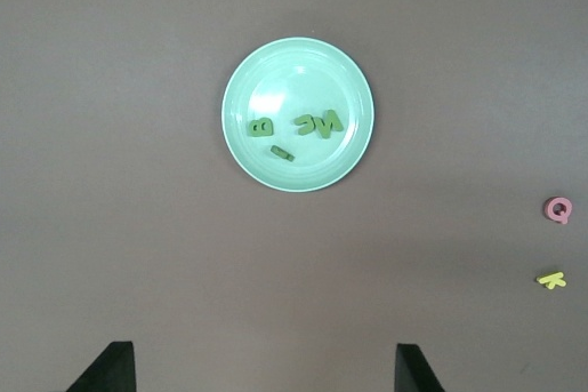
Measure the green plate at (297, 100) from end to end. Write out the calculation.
Actual span ≈ 19.9 cm
Edges: (297, 38), (297, 191)
Apparent span = 191 - 38 = 153 px
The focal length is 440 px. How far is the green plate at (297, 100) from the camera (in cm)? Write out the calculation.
Distance = focal length × actual span / apparent span = 440 × 19.9 / 153 = 57.2 cm
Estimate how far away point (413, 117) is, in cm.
59.6
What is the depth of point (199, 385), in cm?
67.7
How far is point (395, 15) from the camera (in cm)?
57.6
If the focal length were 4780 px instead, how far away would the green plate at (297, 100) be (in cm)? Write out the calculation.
Distance = focal length × actual span / apparent span = 4780 × 19.9 / 153 = 621.7 cm
